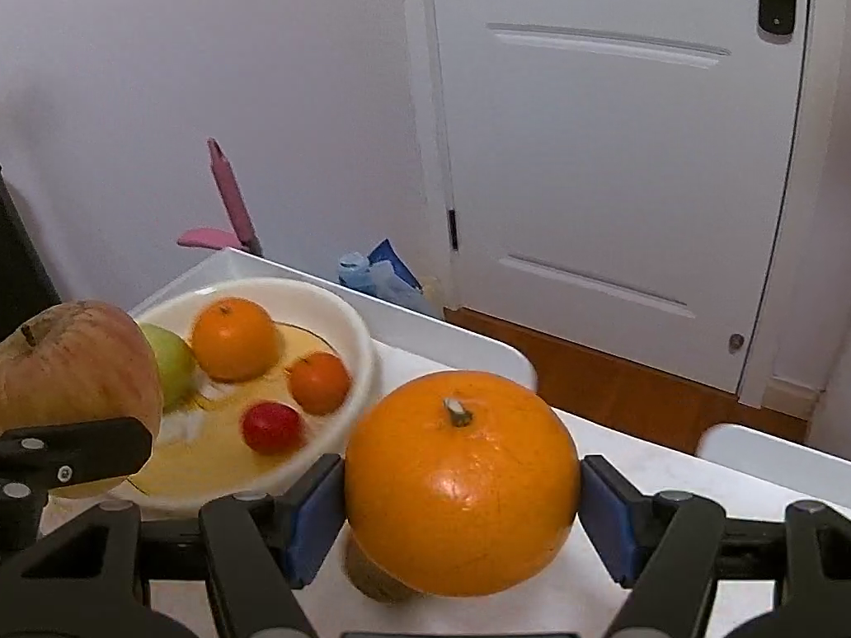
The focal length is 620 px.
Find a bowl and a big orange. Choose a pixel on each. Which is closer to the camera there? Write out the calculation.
Bowl: pixel (295, 302), depth ≈ 42.5 cm
Big orange: pixel (460, 470), depth ≈ 11.9 cm
Depths: 11.9 < 42.5
Answer: big orange
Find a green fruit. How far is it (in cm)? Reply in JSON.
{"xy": [176, 362], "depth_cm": 35.8}
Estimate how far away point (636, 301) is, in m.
1.366
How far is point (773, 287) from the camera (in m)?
1.138
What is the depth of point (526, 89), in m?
1.211
